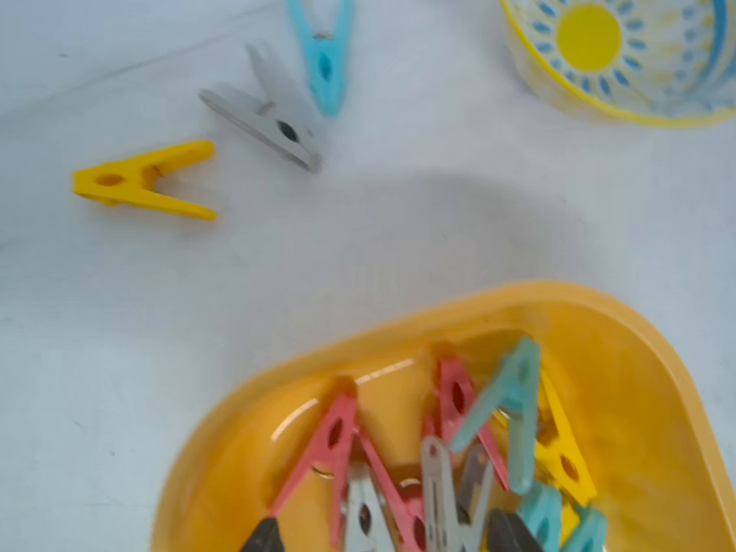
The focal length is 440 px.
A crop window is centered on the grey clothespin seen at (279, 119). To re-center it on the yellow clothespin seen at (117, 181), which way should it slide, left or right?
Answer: left
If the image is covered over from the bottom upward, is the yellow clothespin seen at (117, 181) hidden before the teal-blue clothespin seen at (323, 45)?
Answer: yes
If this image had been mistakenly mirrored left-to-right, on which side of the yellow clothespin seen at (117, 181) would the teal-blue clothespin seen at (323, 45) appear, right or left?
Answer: left
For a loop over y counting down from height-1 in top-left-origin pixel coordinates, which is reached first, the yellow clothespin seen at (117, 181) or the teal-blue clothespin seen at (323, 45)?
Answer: the yellow clothespin
